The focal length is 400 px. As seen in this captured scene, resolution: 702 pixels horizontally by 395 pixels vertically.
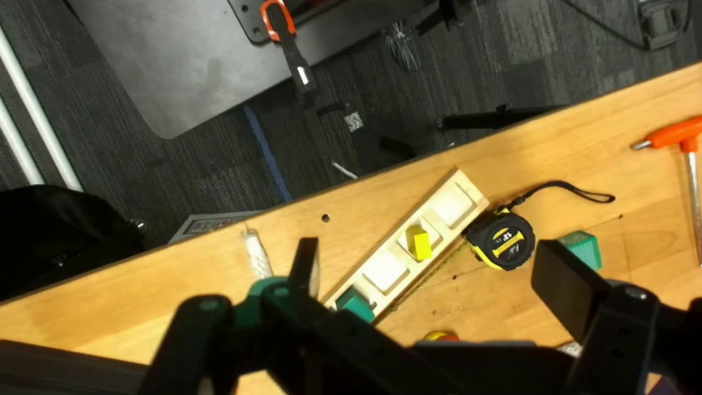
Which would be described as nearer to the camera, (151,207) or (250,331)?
(250,331)

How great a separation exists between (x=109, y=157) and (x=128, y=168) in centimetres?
5.8

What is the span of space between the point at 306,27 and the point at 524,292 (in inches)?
15.64

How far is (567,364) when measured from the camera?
3.51 inches

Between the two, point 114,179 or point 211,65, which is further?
point 114,179

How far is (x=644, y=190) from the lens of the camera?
0.478 m

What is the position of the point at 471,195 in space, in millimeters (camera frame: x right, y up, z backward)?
(130, 5, -442)

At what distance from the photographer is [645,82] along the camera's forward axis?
1.478 feet

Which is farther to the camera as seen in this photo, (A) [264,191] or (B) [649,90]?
(A) [264,191]

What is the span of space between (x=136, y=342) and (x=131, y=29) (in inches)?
12.98

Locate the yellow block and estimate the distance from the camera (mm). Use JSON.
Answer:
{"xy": [420, 245], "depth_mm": 416}

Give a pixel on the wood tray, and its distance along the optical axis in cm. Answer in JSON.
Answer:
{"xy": [385, 271], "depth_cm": 44.4}

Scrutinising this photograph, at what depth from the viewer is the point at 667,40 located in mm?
1371

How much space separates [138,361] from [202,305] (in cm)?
40.2

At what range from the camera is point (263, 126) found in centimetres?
123.4

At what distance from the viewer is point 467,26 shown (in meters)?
1.270

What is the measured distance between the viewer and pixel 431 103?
4.273 ft

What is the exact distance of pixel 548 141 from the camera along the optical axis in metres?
0.449

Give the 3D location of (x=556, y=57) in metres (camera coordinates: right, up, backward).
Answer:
(0.676, 0.473, -1.336)
